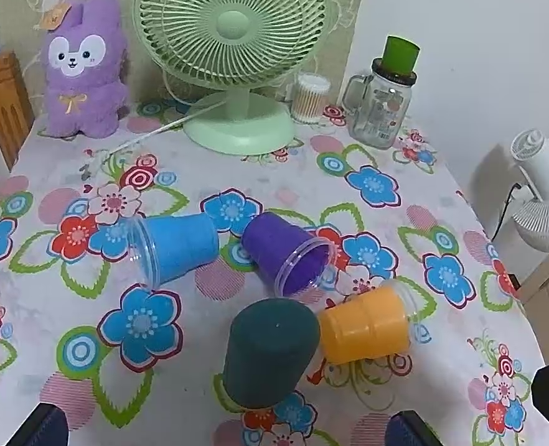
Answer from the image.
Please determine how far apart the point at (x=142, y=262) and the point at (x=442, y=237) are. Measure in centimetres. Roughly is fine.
40 centimetres
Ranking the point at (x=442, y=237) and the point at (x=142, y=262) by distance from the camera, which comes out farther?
The point at (x=442, y=237)
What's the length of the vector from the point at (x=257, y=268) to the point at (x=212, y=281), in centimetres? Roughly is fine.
5 centimetres
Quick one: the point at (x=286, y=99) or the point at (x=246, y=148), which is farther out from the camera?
The point at (x=286, y=99)
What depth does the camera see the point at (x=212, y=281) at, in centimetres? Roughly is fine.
40 centimetres
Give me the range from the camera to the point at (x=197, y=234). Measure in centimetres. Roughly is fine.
37 centimetres
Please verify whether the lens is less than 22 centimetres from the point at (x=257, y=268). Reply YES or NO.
NO
